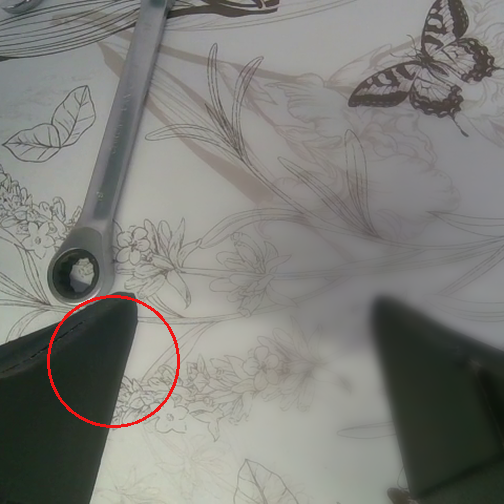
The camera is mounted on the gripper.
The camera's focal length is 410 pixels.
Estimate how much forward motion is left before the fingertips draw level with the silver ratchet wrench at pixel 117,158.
4.7 inches
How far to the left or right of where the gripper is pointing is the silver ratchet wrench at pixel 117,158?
left: 3.1 inches
